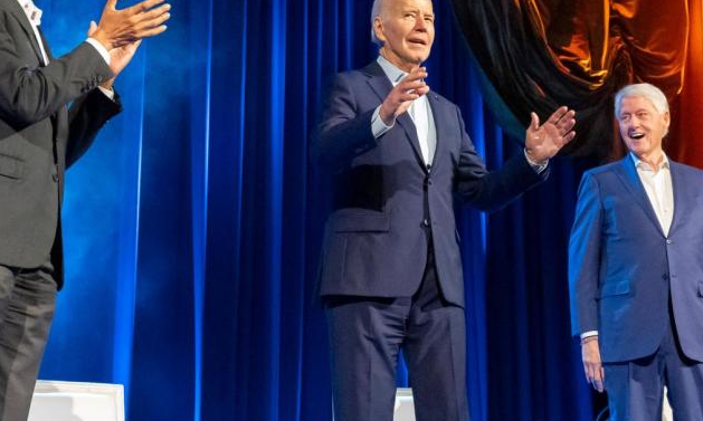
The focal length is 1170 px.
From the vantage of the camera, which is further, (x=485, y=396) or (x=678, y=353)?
(x=485, y=396)

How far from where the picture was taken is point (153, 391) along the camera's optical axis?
518 centimetres

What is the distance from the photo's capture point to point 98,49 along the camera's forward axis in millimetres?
2316

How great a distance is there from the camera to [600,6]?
5993 mm

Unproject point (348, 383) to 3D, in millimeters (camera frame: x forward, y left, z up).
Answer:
(2601, 7, -386)

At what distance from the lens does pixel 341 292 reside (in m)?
2.60

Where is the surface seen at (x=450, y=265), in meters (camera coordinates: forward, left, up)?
(2.71, -0.23, -0.13)

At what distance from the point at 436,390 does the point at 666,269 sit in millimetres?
1131

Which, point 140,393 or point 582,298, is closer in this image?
point 582,298

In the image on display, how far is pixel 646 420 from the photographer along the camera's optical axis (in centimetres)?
337

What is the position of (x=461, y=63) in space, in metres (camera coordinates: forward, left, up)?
(6.23, -0.58, 0.78)

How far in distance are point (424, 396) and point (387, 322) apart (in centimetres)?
19

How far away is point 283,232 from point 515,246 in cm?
129

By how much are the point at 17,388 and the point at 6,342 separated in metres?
0.09

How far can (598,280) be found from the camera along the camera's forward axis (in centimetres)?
357

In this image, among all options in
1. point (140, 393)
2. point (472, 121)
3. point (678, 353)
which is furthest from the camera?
point (472, 121)

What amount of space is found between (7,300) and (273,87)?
3.54m

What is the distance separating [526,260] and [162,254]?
1.97 m

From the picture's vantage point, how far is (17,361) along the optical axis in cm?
232

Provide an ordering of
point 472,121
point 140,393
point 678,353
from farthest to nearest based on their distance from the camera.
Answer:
point 472,121
point 140,393
point 678,353

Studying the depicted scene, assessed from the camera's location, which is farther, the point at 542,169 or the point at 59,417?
the point at 59,417

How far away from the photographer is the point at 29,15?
2.44 m

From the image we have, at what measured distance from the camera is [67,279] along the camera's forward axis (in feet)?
17.1
